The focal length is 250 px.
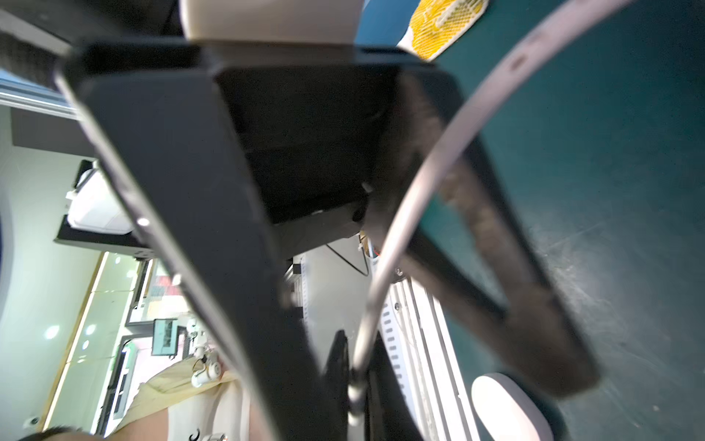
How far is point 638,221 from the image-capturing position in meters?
0.165

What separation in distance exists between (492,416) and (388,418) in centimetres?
22.1

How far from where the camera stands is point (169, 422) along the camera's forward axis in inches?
32.47

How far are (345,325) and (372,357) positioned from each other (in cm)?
44.5

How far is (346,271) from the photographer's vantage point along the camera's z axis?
0.509 m

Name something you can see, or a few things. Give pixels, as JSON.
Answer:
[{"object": "grey charging cable", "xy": [386, 266]}]

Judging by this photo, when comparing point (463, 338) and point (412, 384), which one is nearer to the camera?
point (463, 338)

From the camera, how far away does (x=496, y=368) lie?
23.4cm

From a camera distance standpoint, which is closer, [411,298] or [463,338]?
[463,338]

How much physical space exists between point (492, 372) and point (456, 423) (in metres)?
0.075

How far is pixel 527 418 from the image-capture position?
193 mm

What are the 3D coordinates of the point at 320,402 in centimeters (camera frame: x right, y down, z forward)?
(-0.7, 3.8, 5.2)

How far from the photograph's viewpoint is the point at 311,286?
0.676 metres

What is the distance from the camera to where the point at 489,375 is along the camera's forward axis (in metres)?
0.225

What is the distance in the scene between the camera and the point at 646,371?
0.156 metres

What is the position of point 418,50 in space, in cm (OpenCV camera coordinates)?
(10.0, -22.0, 37.6)

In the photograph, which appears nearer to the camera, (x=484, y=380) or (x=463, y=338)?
(x=484, y=380)

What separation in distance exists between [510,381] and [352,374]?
21.6 centimetres
